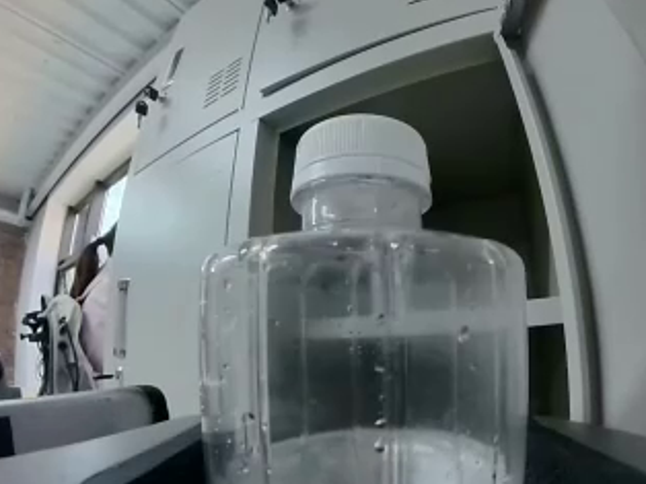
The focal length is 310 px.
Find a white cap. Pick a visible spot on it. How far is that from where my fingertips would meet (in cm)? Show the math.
Where the fingertips would meet: at (347, 405), depth ≈ 10.7 cm
White cap: at (377, 147), depth ≈ 7.0 cm
Forward = object depth − fingertip depth = 7.0 − 10.7 = -3.7 cm
Right of the fingertips ≈ 0.9 cm
Down from the fingertips ≈ -7.9 cm
Straight-line distance = √(forward² + right² + down²) = √((-3.7)² + 0.9² + (-7.9)²) = 8.8 cm
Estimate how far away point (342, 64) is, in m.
0.268
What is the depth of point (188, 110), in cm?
38.6
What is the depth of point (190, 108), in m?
0.385
